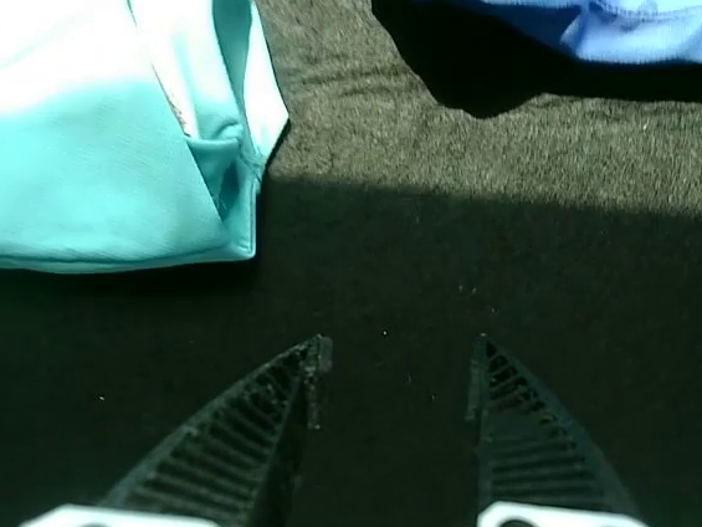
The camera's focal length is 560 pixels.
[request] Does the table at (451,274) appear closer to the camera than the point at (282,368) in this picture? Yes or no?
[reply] no
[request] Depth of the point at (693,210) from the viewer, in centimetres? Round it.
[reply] 24 centimetres or so.
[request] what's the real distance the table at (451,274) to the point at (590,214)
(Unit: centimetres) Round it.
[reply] Looks like 6 centimetres.
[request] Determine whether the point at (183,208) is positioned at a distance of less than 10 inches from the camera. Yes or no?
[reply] yes
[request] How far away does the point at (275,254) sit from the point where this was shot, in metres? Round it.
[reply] About 0.22 metres from the camera.
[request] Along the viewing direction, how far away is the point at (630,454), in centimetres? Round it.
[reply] Maybe 23 centimetres.
